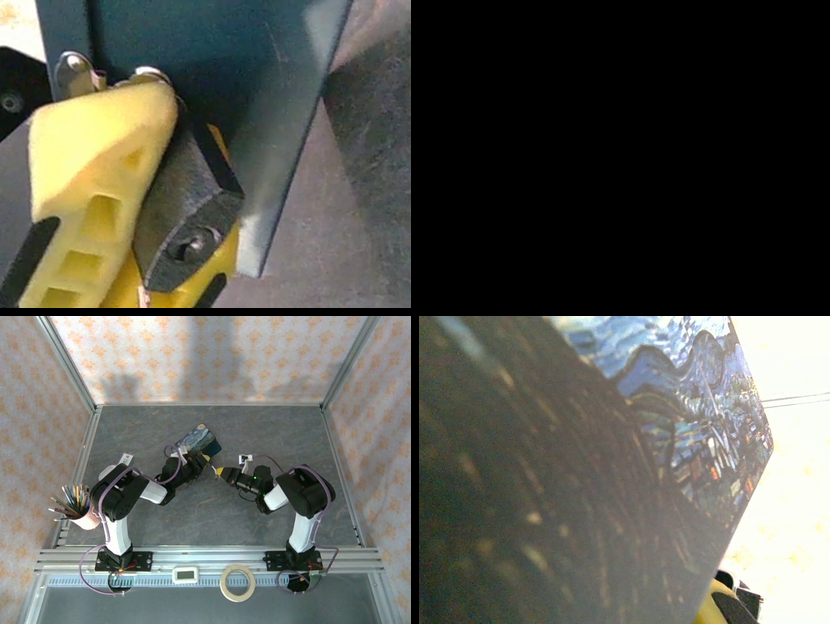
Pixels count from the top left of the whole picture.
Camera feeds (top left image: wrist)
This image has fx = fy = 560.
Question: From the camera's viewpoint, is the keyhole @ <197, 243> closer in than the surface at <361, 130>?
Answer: Yes

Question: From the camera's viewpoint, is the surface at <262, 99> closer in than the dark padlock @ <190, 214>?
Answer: No

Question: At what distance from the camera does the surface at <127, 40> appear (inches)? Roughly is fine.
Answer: The surface at <127, 40> sits about 5 in away.

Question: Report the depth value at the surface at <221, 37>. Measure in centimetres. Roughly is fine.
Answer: The surface at <221, 37> sits about 12 cm away.

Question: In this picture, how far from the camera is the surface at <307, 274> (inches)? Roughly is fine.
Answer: Estimated at 10 in.

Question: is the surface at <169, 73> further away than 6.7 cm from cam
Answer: Yes

